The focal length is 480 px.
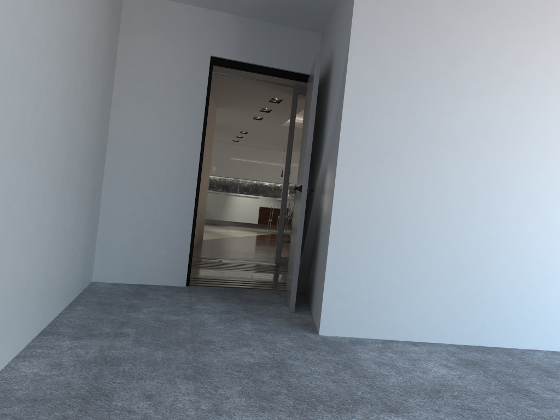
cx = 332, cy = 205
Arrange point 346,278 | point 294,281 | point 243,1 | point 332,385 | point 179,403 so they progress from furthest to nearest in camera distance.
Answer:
point 243,1, point 294,281, point 346,278, point 332,385, point 179,403

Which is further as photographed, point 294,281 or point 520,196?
point 294,281

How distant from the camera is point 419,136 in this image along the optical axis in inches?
127

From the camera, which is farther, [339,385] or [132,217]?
[132,217]

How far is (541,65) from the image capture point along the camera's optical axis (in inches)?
132

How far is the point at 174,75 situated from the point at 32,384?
298cm

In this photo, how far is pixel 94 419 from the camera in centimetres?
170

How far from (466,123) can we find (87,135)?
8.46 ft

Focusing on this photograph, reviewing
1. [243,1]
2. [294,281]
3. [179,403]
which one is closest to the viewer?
[179,403]

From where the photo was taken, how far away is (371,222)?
319 centimetres

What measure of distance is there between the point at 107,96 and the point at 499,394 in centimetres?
352

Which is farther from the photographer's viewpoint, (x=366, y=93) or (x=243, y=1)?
(x=243, y=1)

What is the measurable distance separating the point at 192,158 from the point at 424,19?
91.0 inches

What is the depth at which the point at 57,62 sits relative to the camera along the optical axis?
237cm

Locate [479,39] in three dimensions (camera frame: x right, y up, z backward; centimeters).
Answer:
(100, 113, -330)

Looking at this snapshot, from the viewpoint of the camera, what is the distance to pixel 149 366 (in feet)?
7.45

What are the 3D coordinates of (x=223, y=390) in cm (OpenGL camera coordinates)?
(-47, -80, -208)

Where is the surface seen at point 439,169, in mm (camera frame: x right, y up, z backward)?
(726, 240, -3260)

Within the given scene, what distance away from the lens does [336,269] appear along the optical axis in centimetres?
316

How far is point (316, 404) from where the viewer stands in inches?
79.9

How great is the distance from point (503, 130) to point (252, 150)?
40.5 feet

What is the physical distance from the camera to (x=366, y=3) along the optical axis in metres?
3.18

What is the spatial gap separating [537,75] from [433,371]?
2.14m
